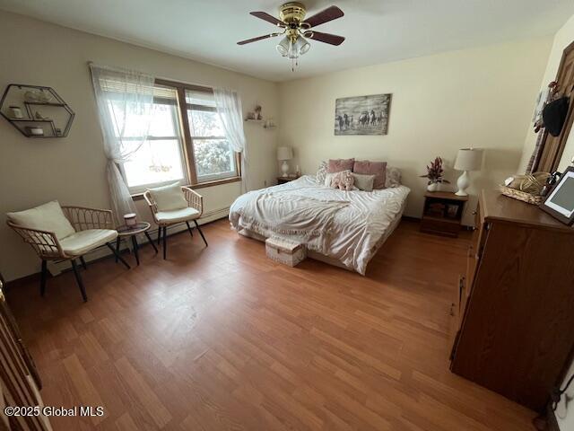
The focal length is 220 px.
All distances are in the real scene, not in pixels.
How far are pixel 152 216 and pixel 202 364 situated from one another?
2.31 meters

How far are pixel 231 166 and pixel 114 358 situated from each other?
331 centimetres

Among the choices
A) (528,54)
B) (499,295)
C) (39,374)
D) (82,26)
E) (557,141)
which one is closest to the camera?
(499,295)

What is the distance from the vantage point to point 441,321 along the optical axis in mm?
1729

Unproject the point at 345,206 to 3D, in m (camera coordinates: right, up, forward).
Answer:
(0.68, 0.11, 2.59)

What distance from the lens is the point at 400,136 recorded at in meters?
3.60

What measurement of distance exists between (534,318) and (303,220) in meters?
1.80

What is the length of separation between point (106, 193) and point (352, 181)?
3.23 m

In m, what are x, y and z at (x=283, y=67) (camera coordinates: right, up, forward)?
(-0.05, 2.39, 3.64)

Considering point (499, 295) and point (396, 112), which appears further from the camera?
point (396, 112)

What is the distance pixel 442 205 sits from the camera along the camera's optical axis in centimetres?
326

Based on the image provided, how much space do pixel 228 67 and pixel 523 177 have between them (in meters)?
3.88

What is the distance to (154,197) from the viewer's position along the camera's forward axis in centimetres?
293

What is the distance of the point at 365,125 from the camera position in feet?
12.6

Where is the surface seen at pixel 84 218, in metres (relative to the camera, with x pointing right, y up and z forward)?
(-2.27, -0.04, 2.52)

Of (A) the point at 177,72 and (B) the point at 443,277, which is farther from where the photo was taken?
(A) the point at 177,72

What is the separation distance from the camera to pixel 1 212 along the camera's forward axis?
2.08 m

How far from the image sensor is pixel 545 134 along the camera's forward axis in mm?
1979

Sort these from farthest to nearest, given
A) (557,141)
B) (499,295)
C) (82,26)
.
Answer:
1. (82,26)
2. (557,141)
3. (499,295)

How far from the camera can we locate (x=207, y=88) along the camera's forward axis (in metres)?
3.48

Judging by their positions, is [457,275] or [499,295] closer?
[499,295]

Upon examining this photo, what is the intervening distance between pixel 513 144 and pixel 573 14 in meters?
1.28

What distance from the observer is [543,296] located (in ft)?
3.44
